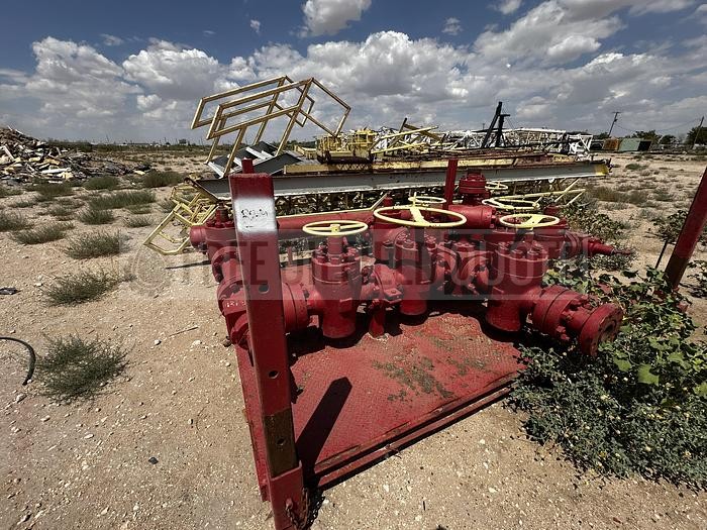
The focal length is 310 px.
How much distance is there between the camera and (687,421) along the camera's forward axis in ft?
6.91

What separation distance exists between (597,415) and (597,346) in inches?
19.3

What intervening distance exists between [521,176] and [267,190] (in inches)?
282

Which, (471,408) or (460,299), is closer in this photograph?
(471,408)

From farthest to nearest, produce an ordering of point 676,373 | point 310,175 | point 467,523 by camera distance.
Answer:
point 310,175, point 676,373, point 467,523

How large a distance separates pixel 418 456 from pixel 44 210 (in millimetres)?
13203

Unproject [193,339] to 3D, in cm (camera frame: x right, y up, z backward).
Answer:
(-183, -85, -354)

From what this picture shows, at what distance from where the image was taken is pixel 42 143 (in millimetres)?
21109

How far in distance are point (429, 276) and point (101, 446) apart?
3.00 metres

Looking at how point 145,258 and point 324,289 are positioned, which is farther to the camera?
point 145,258

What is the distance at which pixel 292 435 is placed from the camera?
152 cm

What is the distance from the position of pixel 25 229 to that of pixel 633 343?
11.5 metres

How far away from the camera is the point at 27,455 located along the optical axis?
2244 mm

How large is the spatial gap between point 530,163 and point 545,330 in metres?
5.84

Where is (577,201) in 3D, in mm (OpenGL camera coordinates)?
(6962, 1980, -9648)

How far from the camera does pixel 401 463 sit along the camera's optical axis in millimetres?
2170

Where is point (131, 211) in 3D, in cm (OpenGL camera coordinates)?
(-702, 170, -982)

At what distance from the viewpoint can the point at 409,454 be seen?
7.30 feet

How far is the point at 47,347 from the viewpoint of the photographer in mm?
3379

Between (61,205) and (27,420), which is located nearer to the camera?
(27,420)

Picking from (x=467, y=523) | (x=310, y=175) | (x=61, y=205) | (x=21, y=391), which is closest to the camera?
(x=467, y=523)

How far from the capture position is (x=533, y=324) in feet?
8.95

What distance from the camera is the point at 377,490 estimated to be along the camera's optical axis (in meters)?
2.02
